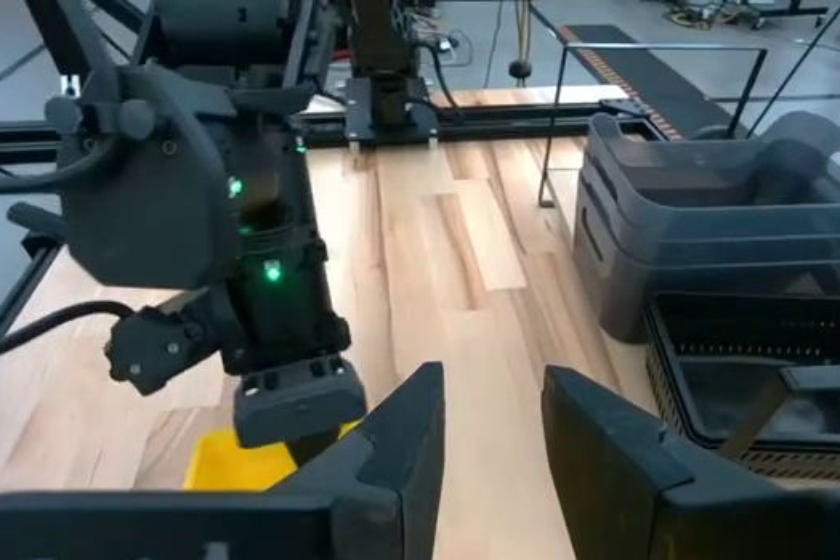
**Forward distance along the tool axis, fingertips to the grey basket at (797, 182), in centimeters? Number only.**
34.4

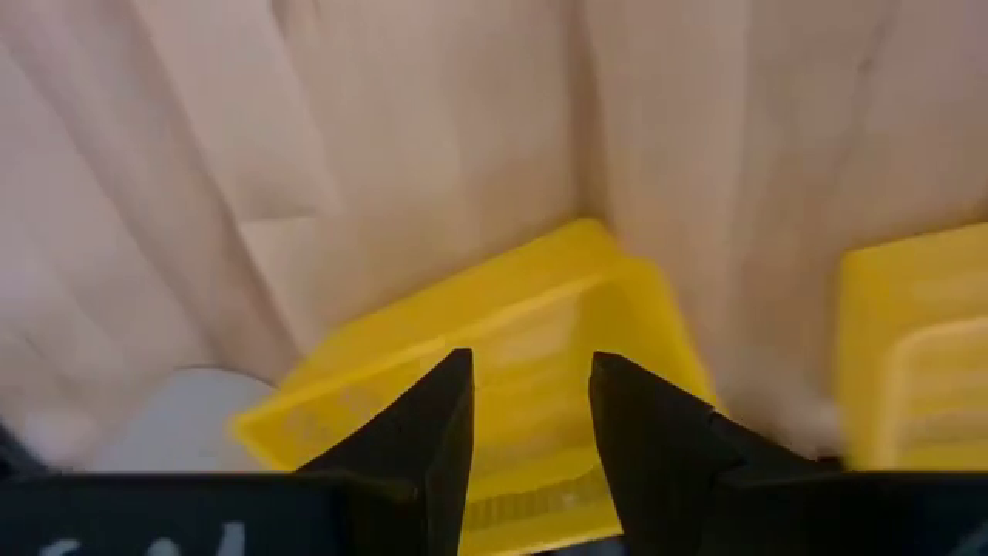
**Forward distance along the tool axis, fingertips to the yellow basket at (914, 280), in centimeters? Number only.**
5.4

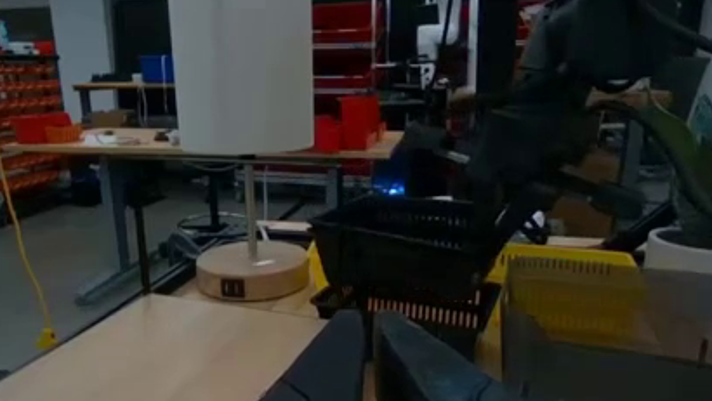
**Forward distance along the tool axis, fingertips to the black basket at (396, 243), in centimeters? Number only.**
35.1

